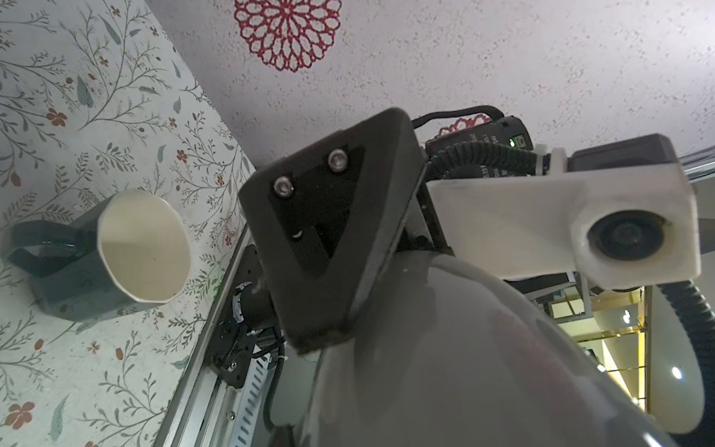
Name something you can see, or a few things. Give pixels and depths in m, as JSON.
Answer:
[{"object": "teal mug", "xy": [93, 259], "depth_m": 0.216}]

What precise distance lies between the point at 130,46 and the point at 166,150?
134 millimetres

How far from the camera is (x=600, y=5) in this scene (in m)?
0.57

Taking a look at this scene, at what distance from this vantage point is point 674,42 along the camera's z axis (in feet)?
1.96

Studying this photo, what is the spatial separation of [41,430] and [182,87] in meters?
0.44

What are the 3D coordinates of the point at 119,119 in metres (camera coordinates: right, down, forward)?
(-0.280, -0.114, 0.396)

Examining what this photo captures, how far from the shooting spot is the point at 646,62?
61.0 cm

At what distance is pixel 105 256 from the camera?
0.28m

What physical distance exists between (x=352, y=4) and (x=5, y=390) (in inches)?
23.31

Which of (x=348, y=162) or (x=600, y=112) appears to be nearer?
(x=348, y=162)

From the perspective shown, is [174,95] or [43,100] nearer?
[43,100]

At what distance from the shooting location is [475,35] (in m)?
0.59

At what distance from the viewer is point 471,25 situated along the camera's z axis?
58.0 centimetres

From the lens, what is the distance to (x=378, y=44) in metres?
0.60

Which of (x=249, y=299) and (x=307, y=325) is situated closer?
(x=307, y=325)

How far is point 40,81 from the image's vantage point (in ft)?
1.05

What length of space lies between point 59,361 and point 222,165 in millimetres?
353

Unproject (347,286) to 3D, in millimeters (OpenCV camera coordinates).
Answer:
(-3, 14, 84)
